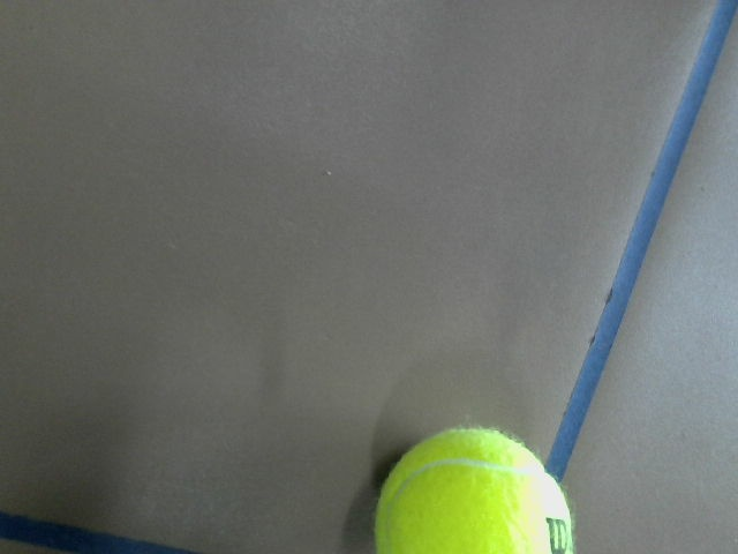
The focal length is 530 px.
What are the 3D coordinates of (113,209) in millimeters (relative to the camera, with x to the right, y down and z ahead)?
(-91, -23, 190)

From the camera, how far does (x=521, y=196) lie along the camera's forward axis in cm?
22.1

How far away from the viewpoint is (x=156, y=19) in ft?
0.614

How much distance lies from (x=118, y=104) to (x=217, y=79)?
35 mm

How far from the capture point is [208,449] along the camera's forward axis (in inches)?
8.01

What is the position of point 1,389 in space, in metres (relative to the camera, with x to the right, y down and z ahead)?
(-0.130, 0.040, 0.187)

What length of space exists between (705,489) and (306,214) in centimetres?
22.9

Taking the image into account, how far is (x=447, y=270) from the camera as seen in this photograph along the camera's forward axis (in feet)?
0.712

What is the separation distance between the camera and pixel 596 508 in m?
0.241

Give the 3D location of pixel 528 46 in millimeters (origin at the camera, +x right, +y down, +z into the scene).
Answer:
(64, -93, 216)

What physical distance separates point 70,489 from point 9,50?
0.156 meters

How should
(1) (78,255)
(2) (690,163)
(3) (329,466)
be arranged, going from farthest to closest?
(2) (690,163), (3) (329,466), (1) (78,255)

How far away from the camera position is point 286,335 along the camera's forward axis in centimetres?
20.6

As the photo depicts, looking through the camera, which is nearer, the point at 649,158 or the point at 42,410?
the point at 42,410

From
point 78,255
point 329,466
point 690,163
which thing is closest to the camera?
point 78,255

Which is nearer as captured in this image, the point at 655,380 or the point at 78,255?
the point at 78,255

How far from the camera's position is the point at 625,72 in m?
0.226

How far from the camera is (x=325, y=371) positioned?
0.690 ft

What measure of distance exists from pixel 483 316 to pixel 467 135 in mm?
74

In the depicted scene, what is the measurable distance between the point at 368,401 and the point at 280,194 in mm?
89

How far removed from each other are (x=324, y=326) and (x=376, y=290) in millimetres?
25

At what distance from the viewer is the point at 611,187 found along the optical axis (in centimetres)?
22.9

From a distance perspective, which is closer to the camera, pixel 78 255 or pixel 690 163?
pixel 78 255
